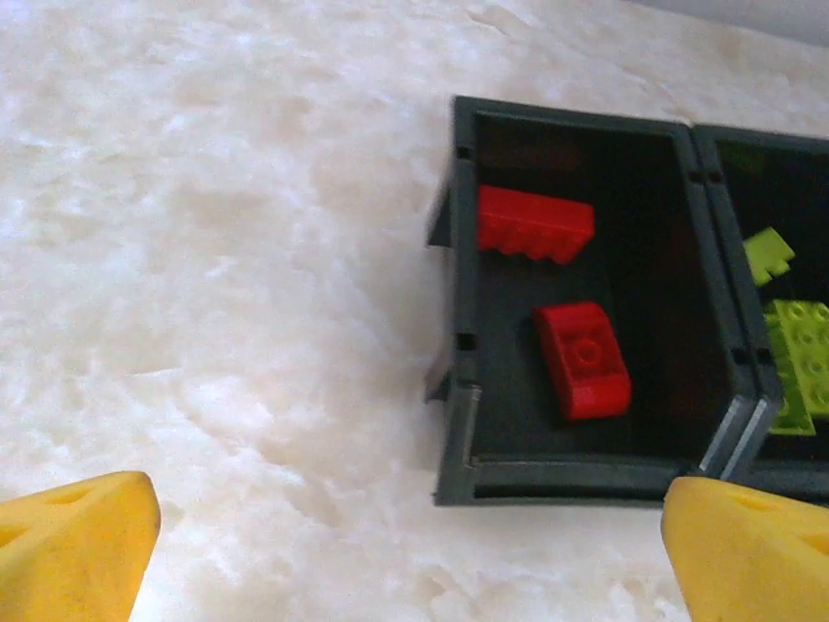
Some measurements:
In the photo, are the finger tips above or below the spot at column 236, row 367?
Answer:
below
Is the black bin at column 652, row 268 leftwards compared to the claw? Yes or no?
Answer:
no
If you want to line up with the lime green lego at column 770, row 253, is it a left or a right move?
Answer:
right
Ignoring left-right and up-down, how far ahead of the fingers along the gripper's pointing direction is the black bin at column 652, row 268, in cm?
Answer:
17.5
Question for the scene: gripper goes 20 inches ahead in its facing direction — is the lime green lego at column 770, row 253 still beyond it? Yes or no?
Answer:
no
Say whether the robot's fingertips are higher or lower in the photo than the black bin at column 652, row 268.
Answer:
lower
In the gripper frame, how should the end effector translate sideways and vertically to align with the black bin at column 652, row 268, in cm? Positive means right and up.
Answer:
12.4, -2.1
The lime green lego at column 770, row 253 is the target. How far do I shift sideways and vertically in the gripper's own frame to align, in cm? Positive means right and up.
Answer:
20.3, -2.1
